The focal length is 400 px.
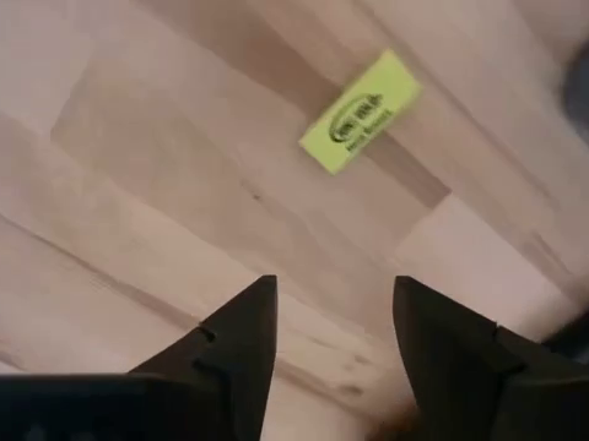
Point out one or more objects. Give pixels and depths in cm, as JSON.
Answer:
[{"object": "yellow eraser", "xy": [361, 113], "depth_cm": 16.5}]

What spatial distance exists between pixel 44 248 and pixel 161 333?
0.240 feet

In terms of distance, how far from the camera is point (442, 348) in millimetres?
77

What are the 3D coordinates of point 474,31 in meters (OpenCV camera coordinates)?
(0.069, -0.073, 0.151)

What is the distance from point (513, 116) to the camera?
6.56 inches

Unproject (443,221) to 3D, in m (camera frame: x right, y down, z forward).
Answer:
(0.072, 0.000, 0.189)

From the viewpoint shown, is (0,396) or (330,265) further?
(330,265)

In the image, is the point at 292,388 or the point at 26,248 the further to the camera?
the point at 292,388

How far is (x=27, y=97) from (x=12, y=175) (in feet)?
0.12

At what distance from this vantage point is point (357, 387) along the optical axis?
242 mm

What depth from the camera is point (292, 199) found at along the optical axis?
183 millimetres

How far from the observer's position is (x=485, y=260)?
0.20 meters

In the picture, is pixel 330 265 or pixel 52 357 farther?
pixel 52 357

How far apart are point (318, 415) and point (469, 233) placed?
0.498 feet

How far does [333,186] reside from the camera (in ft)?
0.59

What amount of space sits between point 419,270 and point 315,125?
0.302 ft

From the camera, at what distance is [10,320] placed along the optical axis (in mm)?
214

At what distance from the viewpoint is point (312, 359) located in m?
0.23
